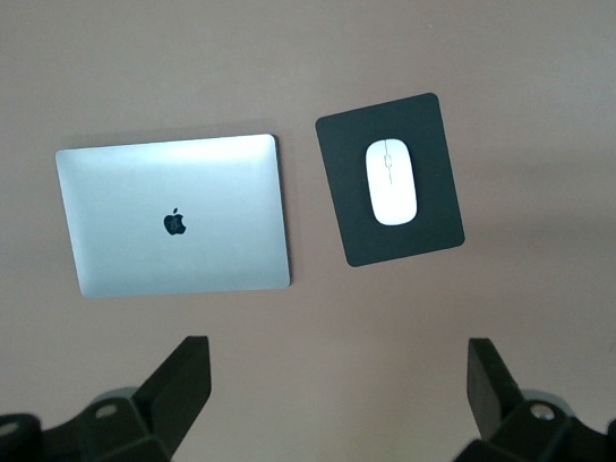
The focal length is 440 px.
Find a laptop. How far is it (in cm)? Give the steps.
Position in the image: (172, 217)
Edges: (68, 227), (282, 210)
Size in pixels = sqrt((282 - 68)^2 + (227 - 210)^2) = 215 px
True size: about 30.7 cm
Distance from the camera = focal length * true size / size in pixels = 440 * 30.7 / 215 = 62.8 cm
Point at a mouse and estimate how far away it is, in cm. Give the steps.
Position in the image: (391, 181)
Edges: (385, 140), (397, 224)
Size in pixels = sqrt((397 - 385)^2 + (224 - 140)^2) = 85 px
True size: about 11.1 cm
Distance from the camera = focal length * true size / size in pixels = 440 * 11.1 / 85 = 57.5 cm
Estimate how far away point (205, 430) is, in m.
0.66
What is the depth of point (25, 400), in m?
0.66
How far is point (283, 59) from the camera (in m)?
0.57
